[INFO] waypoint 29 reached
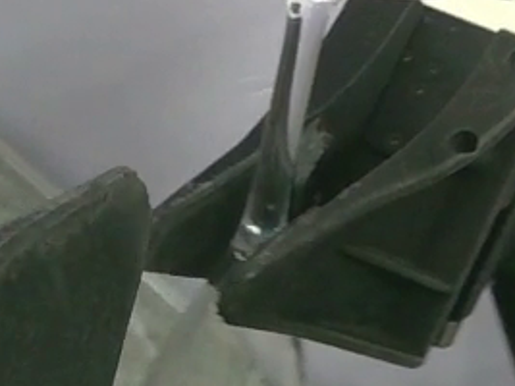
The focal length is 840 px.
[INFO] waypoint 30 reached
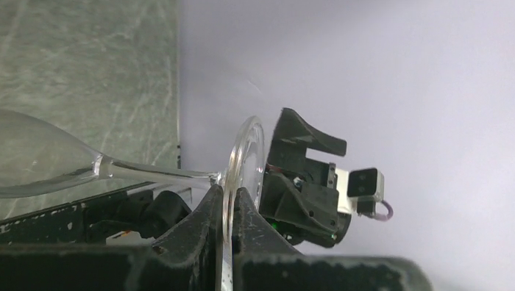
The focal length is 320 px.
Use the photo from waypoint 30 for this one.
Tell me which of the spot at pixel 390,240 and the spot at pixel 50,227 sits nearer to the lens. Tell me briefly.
Should be the spot at pixel 50,227.

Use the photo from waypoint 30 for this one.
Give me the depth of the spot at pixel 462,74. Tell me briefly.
Depth: 70.2 cm.

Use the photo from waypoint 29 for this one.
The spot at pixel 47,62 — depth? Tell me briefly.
It's 81.8 cm away.

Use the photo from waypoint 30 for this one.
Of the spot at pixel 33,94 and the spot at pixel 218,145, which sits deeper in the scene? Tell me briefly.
The spot at pixel 218,145, by depth.

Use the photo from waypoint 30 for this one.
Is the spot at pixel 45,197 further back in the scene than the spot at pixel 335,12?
No

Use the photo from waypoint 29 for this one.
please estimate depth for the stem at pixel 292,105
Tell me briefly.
21.2 cm.

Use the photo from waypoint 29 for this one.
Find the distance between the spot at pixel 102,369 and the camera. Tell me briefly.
It's 13.9 cm away.

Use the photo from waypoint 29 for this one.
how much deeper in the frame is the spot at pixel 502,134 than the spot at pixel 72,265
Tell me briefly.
Around 9.5 cm, I think.

